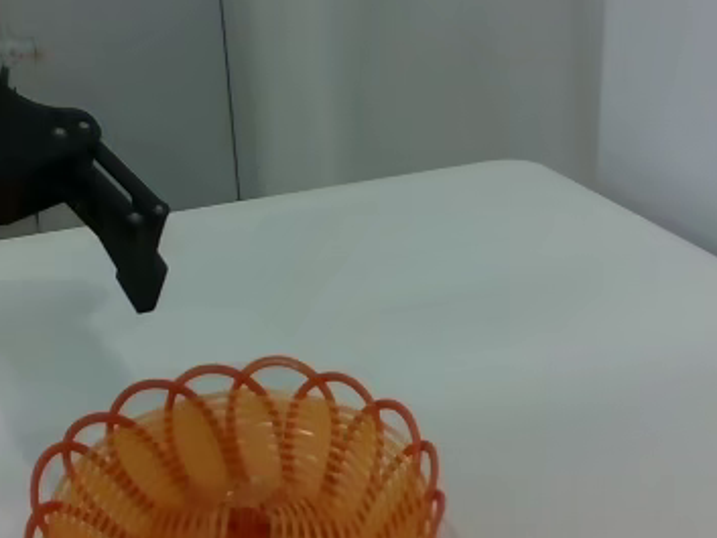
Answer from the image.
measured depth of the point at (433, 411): 568 millimeters
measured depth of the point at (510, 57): 1054 millimeters
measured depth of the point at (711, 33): 742 millimeters
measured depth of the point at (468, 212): 809 millimeters
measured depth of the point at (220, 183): 2065 millimeters
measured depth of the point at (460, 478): 516 millimeters
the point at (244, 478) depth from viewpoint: 484 millimeters
